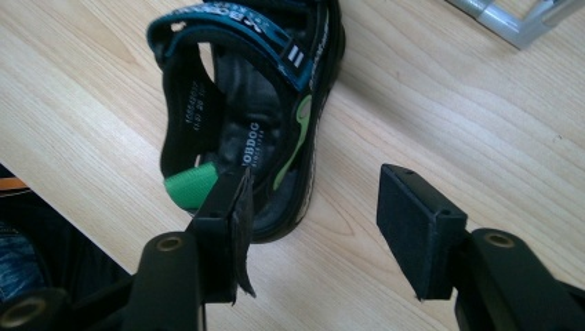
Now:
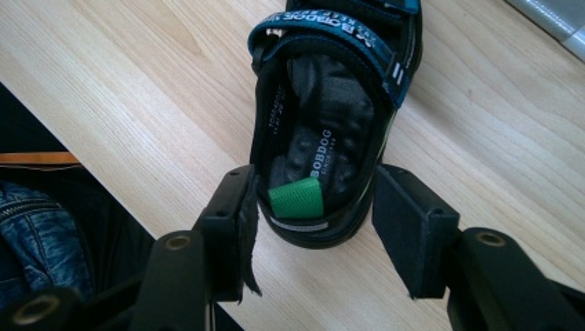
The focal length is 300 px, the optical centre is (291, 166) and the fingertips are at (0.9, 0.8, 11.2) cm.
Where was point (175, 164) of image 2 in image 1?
[118, 174]
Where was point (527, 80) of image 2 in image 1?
[450, 58]
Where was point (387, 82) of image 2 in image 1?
[282, 64]
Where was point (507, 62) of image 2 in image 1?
[429, 42]
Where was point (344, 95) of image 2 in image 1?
[269, 88]
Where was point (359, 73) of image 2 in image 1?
[254, 59]
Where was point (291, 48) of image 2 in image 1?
[186, 41]
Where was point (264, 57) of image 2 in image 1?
[165, 52]
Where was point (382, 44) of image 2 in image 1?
[277, 29]
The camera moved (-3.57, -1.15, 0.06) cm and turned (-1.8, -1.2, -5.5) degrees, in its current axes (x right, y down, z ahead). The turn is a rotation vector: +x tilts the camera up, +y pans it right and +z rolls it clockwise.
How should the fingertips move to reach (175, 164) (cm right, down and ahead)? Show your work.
In image 1: (118, 174)
Lens distortion: small
Without the rotation = (118, 174) rotated by (1.8, 1.2, 5.5) degrees = (127, 148)
Shift in x = 127 − 175 = -48 px
Pixels from centre = 127 − 291 = -164 px
Depth = (focal length × move right − pixels from centre × move ahead) ÷ shift = (300 × (-3.57) − (-164) × 0.06) ÷ (-48) = (-1071 − (-9.84)) ÷ (-48) = -1061.16 ÷ (-48) = 22.1 cm
Right of the camera = (x − centre x) × depth ÷ focal length = (175 − 291) × 22.1 ÷ 300 = -8.5 cm
Down from the camera = (y − centre y) × depth ÷ focal length = (164 − 166) × 22.1 ÷ 300 = -0.1 cm
From the fingertips = (right, down, depth) − fingertips = (-8.5, -0.1, 22.1) − (0.9, 0.8, 11.2) = (-9.4, -0.9, 10.9) cm
Between the fingers? no
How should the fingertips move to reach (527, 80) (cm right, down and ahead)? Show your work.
In image 1: (450, 58)
Lens distortion: small
Without the rotation = (450, 58) rotated by (1.8, 1.2, 5.5) degrees = (470, 62)
Shift in x = 470 − 527 = -57 px
Pixels from centre = 470 − 291 = 179 px
Depth = (focal length × move right − pixels from centre × move ahead) ÷ shift = (300 × (-3.57) − 179 × 0.06) ÷ (-57) = (-1071 − 10.74) ÷ (-57) = -1081.74 ÷ (-57) = 19.0 cm
Right of the camera ≈ 15.1 cm
Down from the camera ≈ -5.5 cm
From the fingertips = (right, down, depth) − fingertips = (15.1, -5.5, 19.0) − (0.9, 0.8, 11.2) = (14.2, -6.3, 7.8) cm
Between the fingers? no
